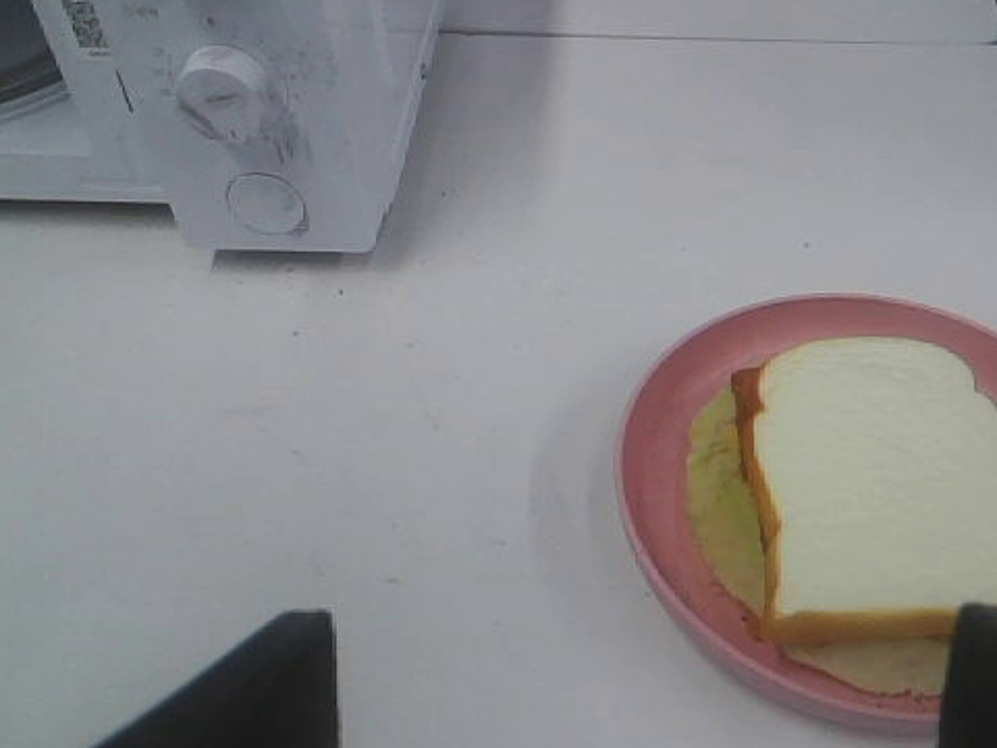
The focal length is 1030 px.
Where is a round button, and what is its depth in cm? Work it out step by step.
Position in the image: (264, 202)
Edge pixels: (229, 203), (304, 203)
Apparent span = 304 - 229 = 75 px
Physical span: about 3.5 cm
Distance = focal length * physical span / apparent span = 1030 * 3.5 / 75 = 48.1 cm
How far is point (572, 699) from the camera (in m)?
0.38
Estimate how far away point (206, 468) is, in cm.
44.8
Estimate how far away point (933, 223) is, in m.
0.57
